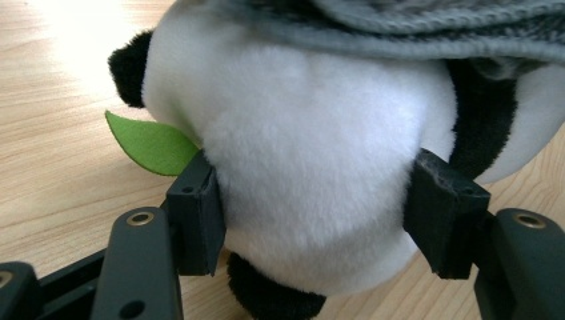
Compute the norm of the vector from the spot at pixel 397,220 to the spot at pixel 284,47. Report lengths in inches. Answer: 2.2
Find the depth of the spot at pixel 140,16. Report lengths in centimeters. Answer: 24.3
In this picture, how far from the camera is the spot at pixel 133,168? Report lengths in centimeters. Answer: 15.4
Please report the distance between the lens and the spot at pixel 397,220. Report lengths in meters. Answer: 0.079
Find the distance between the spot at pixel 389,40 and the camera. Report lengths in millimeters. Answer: 78
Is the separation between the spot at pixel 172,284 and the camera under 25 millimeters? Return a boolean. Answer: False
